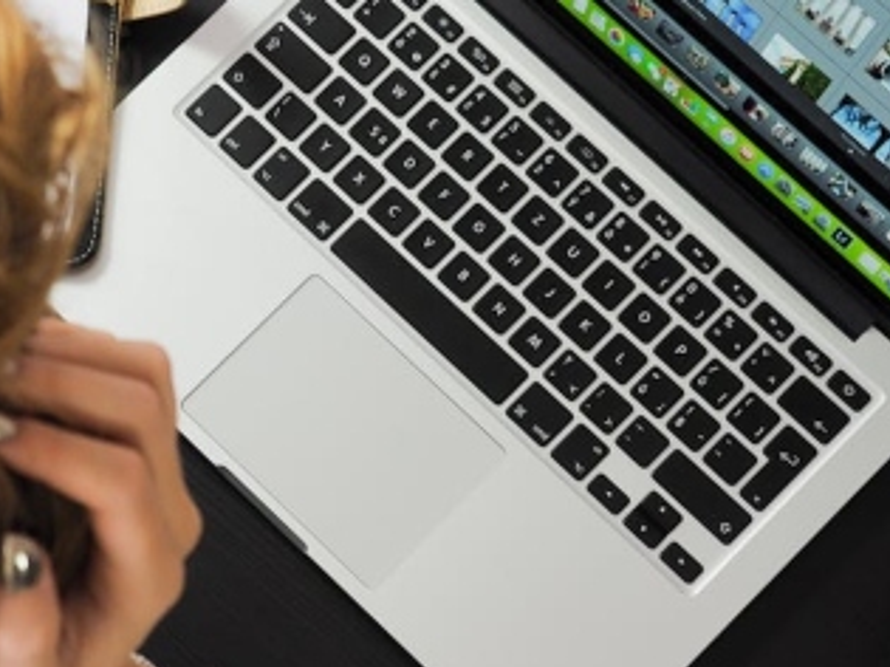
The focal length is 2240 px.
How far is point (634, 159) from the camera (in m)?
0.931
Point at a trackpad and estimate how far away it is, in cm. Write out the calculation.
Pixel: (343, 431)
Edges: (241, 343), (442, 518)
Size in pixels = sqrt((442 - 241)^2 + (518 - 343)^2) = 267 px
Actual size ≈ 10.9 cm
Depth = focal length * actual size / size in pixels = 2240 * 10.9 / 267 = 91.4 cm
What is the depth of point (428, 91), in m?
0.932
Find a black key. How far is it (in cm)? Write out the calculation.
Pixel: (430, 312)
Edges: (346, 233), (512, 391)
Size in pixels = sqrt((512 - 346)^2 + (391 - 233)^2) = 229 px
Actual size ≈ 9.5 cm
Depth = focal length * actual size / size in pixels = 2240 * 9.5 / 229 = 92.9 cm
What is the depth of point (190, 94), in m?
0.931
